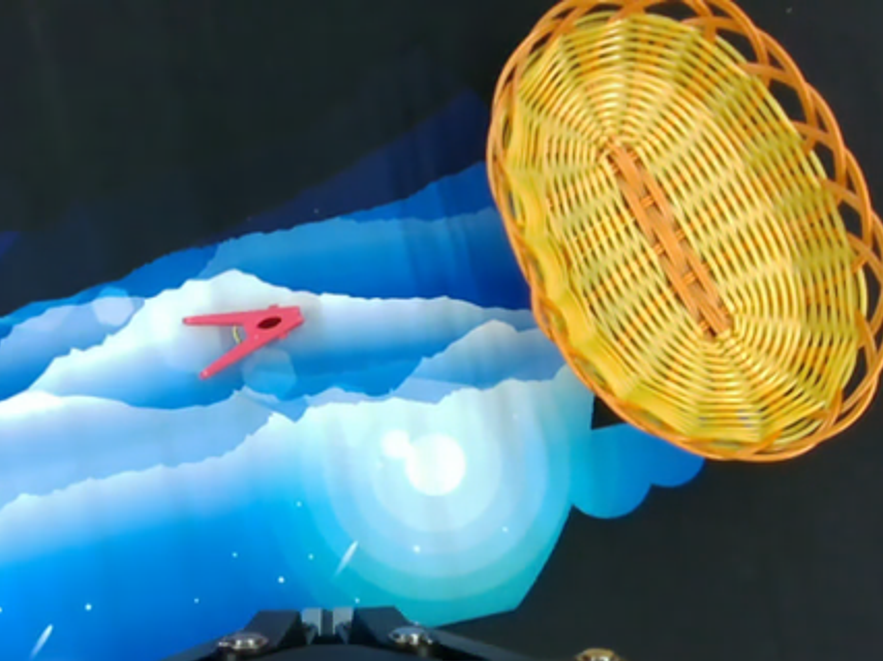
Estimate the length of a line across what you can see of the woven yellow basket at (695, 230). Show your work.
True size ≈ 14.4 cm
Edge pixels: (532, 290), (850, 157)
Size in the image = sqrt((850 - 532)^2 + (290 - 157)^2) = 345 px
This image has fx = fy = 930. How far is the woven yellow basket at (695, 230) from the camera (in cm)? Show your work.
Depth = focal length * true size / size in the image = 930 * 14.4 / 345 = 38.8 cm
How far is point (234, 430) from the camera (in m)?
0.449
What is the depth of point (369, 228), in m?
0.447
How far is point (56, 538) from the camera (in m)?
0.452
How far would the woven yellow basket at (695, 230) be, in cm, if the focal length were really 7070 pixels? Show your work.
Depth = focal length * true size / size in the image = 7070 * 14.4 / 345 = 295.1 cm
